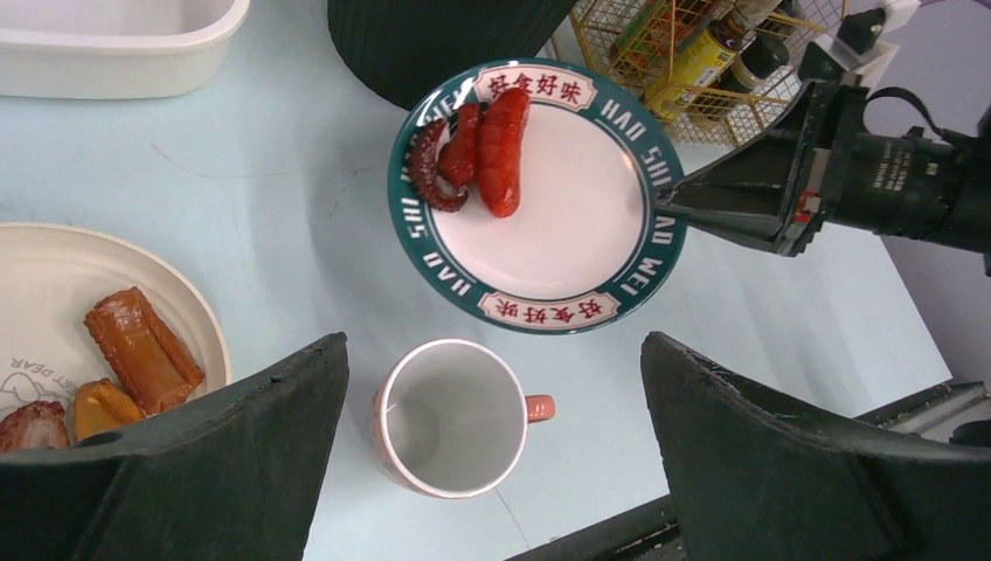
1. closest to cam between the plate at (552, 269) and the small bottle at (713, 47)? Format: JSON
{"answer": "plate"}
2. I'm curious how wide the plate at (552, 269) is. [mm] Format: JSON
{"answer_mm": 188}
